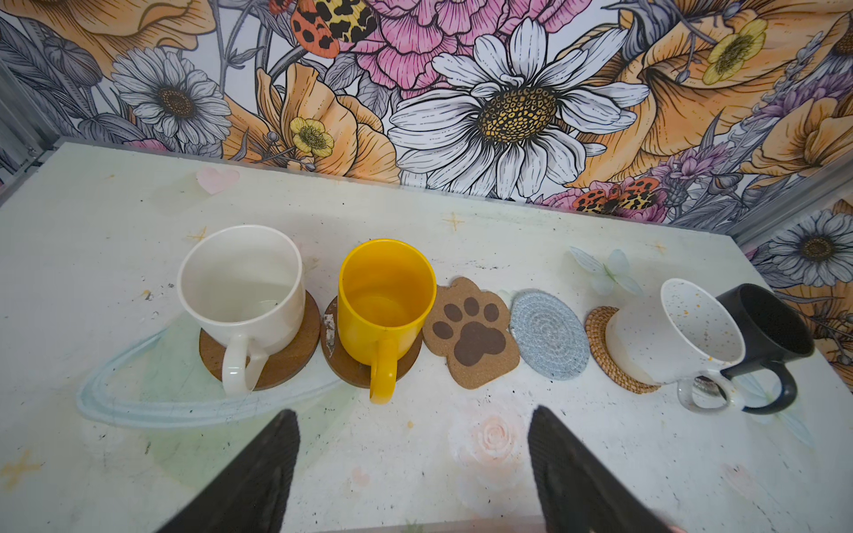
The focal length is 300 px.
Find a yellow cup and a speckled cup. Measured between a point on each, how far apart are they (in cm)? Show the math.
Yellow cup: at (386, 282), depth ~ 31.3 cm
Speckled cup: at (673, 336), depth ~ 29.6 cm
Gap in the image plane ~ 29.0 cm
Depth gap = 31.3 - 29.6 = 1.7 cm
Straight-line distance = sqrt(gap in the image plane**2 + depth gap**2) = sqrt(29.0**2 + 1.7**2) = 29.0 cm
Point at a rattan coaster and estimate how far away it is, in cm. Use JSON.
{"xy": [599, 315], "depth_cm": 40.8}
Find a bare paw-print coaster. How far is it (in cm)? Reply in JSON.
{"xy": [466, 336], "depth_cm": 34.9}
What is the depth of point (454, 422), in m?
0.30
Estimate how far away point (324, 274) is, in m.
0.36
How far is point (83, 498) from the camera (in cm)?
22.0
